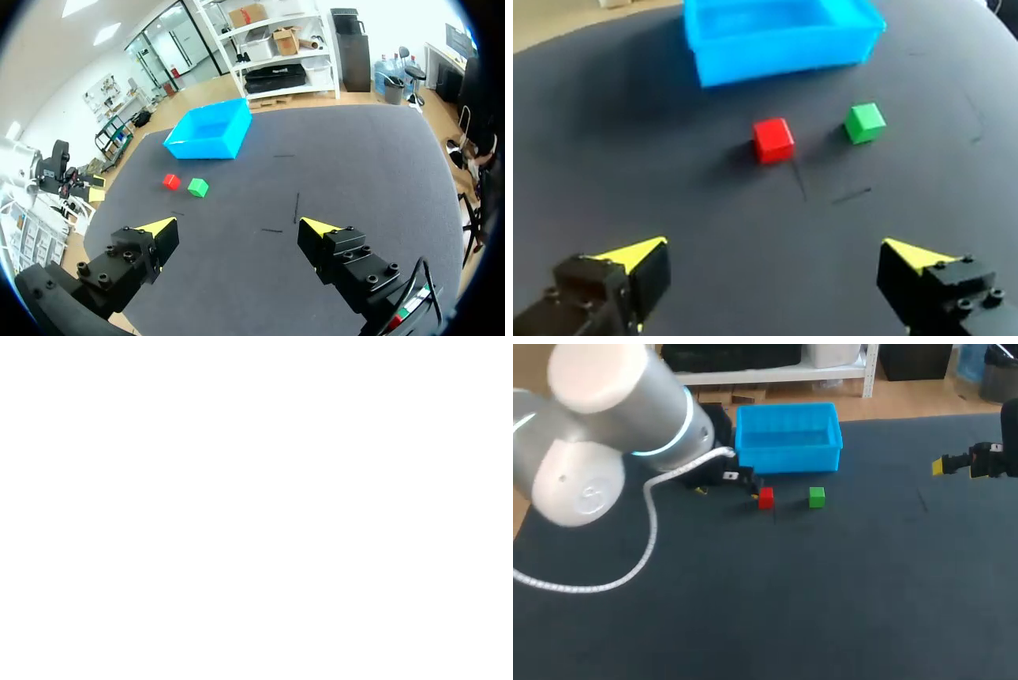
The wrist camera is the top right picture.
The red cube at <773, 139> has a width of 3.6 centimeters.
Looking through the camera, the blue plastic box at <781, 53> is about 31.2 centimeters away.
